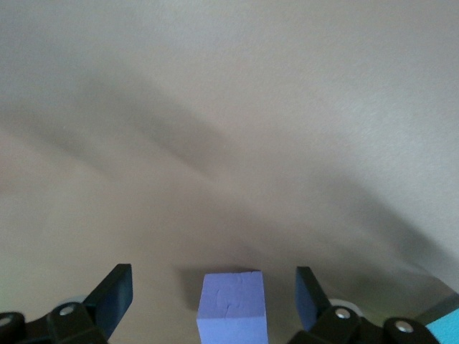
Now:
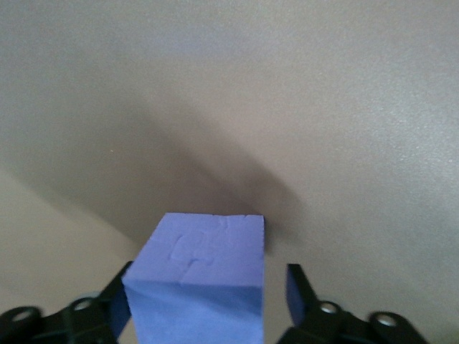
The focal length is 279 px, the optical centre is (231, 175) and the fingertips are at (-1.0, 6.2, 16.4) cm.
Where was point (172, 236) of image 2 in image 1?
[214, 290]
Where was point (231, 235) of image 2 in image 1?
[245, 287]
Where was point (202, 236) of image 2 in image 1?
[230, 289]
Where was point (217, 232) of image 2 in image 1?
[237, 285]
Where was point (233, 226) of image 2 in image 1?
[245, 281]
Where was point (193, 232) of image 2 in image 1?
[224, 286]
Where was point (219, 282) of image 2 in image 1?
[244, 316]
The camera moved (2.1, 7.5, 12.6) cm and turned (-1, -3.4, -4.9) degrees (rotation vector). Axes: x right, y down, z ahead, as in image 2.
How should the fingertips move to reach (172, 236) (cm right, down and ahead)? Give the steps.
Match in image 1: (214, 290)
Lens distortion: small
With the camera's turn undone = (214, 290) rotated by (1, 3.4, 4.9) degrees = (221, 283)
Parallax in x = 221 - 172 = 49 px
Pixels from centre = 221 - 231 = -10 px
Depth = (focal length × move right - pixels from centre × move ahead) / parallax = (279 × 2.1 - (-10) × 12.6) / 49 = (585.9 - (-126)) / 49 = 711.9 / 49 = 14.5 cm
Right of the camera = (x - centre x) × depth / focal length = (172 - 231) × 14.5 / 279 = -3.1 cm
Down from the camera = (y - centre y) × depth / focal length = (236 - 175) × 14.5 / 279 = 3.2 cm
Offset = (right, down, depth) - fingertips = (-3.1, 3.2, 14.5) - (-1.0, 6.2, 16.4) = (-2.1, -3.0, -1.9) cm
Between the fingers? no
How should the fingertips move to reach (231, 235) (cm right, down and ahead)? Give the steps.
Match in image 1: (245, 287)
Lens distortion: small
With the camera's turn undone = (245, 287) rotated by (1, 3.4, 4.9) degrees = (252, 283)
Parallax in y = 283 - 235 = 48 px
Pixels from centre = 283 - 175 = 108 px
Depth = (focal length × move down - pixels from centre × move ahead) / parallax = (279 × 7.5 - 108 × 12.6) / 48 = (2092.5 - 1360.8) / 48 = 731.7 / 48 = 15.2 cm
Right of the camera = (x - centre x) × depth / focal length = (231 - 231) × 15.2 / 279 = 0.0 cm
Down from the camera = (y - centre y) × depth / focal length = (235 - 175) × 15.2 / 279 = 3.3 cm
Offset = (right, down, depth) - fingertips = (0.0, 3.3, 15.2) - (-1.0, 6.2, 16.4) = (1.0, -2.9, -1.2) cm
Between the fingers? no
